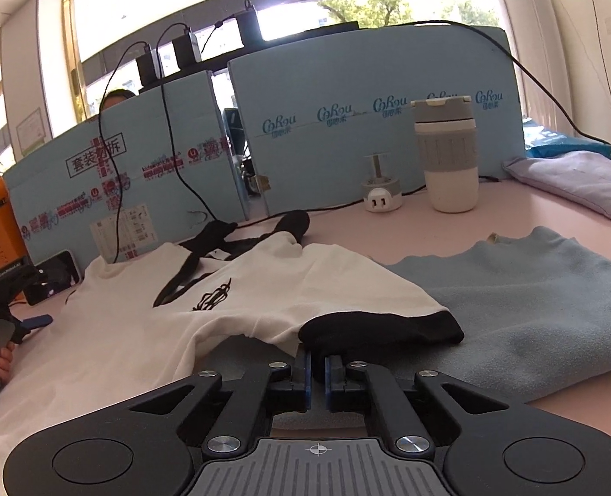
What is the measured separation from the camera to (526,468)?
3.9 cm

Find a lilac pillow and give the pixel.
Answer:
[590,186]

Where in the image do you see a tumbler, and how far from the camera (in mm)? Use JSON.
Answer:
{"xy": [448, 156], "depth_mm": 349}

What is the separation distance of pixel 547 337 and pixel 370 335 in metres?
0.10

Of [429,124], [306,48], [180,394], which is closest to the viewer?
[180,394]

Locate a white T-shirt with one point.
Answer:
[146, 320]

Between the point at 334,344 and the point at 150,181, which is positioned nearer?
the point at 334,344

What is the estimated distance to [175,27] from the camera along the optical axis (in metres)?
2.72

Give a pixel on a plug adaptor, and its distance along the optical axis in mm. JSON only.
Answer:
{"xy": [381, 195], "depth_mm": 421}

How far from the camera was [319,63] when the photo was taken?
44.0 centimetres

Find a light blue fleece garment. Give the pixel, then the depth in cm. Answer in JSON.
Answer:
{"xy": [534, 302], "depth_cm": 17.1}

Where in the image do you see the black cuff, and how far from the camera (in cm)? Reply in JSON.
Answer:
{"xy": [383, 328], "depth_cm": 13.8}

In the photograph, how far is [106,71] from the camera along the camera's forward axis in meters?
2.55

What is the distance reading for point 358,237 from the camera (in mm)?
382

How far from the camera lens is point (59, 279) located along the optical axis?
493 millimetres

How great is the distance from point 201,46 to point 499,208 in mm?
587

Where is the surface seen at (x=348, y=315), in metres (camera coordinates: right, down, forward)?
(0.019, 0.030, 0.142)

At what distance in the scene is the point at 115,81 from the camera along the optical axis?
7.866 ft

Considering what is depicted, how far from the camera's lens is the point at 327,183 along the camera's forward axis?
0.51 m

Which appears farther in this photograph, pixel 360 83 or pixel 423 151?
pixel 360 83

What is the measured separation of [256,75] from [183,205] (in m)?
0.25

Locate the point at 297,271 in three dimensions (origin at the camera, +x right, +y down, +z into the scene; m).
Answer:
(-0.006, 0.019, 0.255)

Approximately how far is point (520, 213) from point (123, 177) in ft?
2.01
